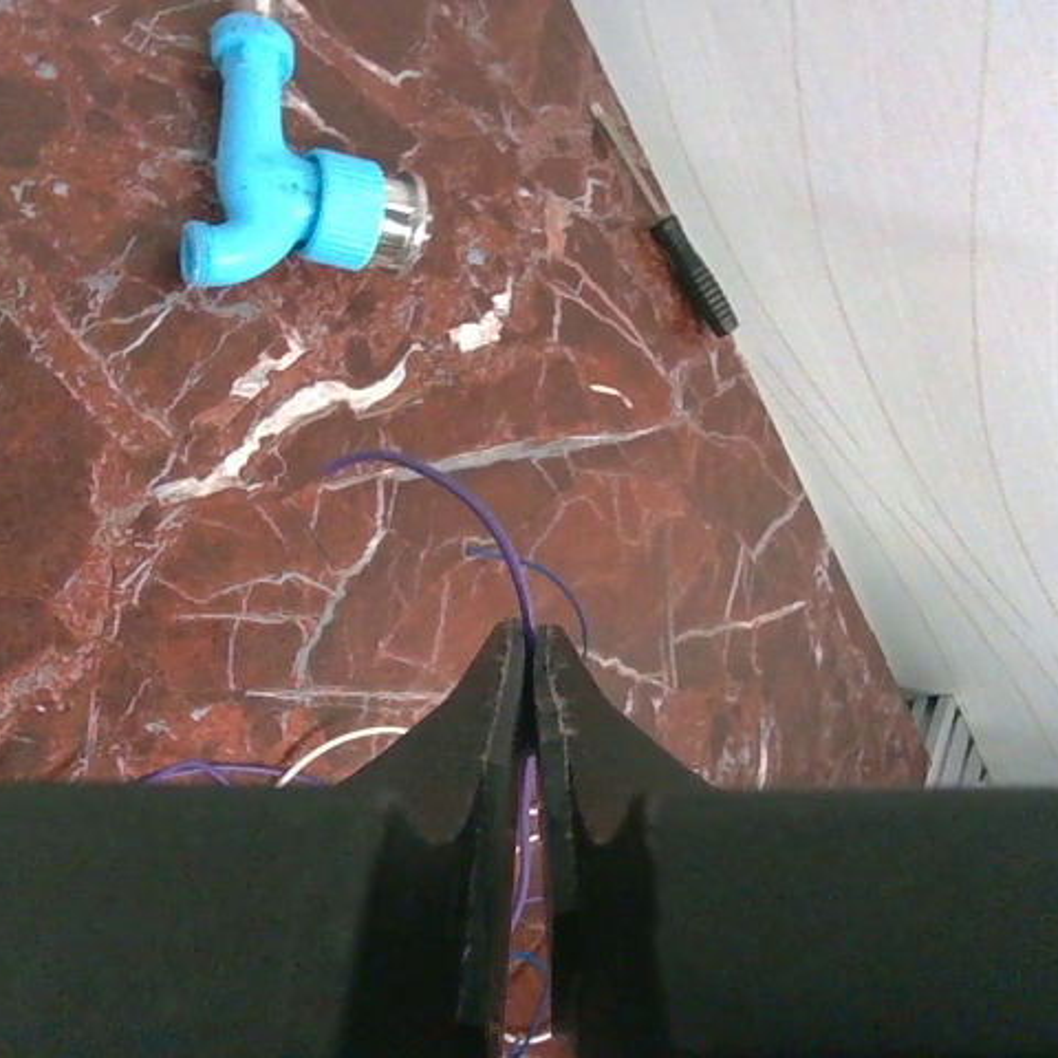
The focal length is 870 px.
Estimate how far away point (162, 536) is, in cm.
25.3
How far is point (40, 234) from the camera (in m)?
0.244
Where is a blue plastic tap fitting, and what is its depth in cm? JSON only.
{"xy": [325, 208], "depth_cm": 28.1}
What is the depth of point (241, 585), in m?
0.267
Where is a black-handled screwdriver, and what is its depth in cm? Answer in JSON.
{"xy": [697, 285], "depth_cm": 47.9}
